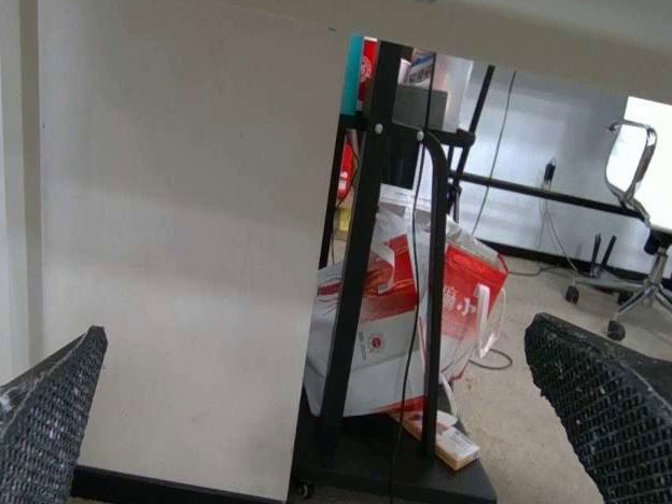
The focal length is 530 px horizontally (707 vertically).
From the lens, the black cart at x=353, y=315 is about 0.981m away.
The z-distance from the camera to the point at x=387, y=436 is 1.097m.
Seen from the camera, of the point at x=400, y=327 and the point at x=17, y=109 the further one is the point at x=400, y=327.
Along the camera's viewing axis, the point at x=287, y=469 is 0.913m out.
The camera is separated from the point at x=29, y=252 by 0.747m.
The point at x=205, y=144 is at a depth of 0.774m.
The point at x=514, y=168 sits 2.968m from the camera.
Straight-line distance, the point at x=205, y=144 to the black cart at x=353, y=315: 0.370m.
